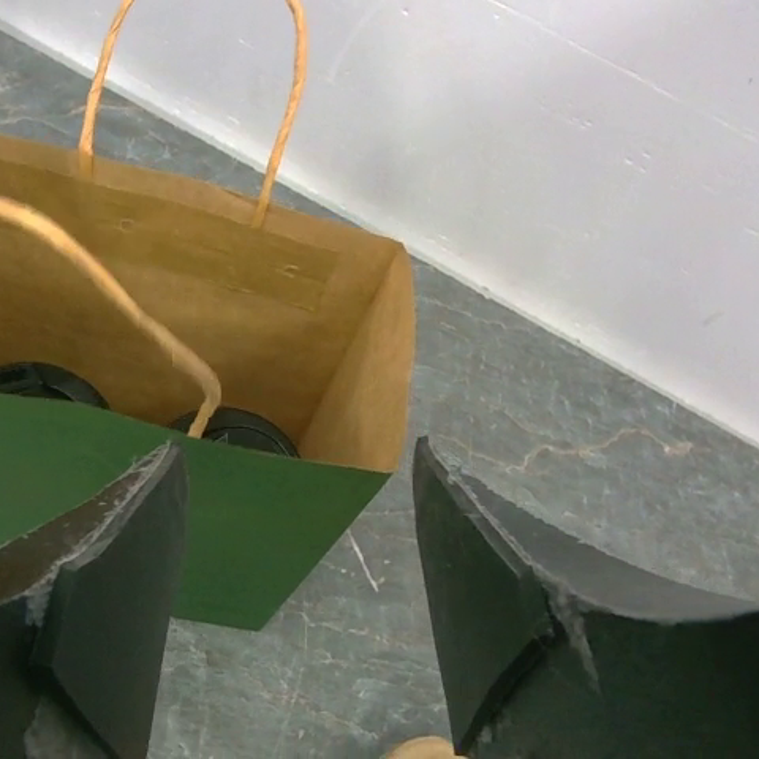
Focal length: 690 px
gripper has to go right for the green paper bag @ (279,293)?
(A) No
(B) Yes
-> (A)
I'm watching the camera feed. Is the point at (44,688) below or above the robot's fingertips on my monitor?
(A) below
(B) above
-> (A)
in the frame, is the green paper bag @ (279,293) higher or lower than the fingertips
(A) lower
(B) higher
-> (B)
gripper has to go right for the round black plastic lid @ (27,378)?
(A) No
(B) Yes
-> (A)
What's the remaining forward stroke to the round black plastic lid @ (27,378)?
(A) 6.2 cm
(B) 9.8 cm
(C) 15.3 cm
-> (C)
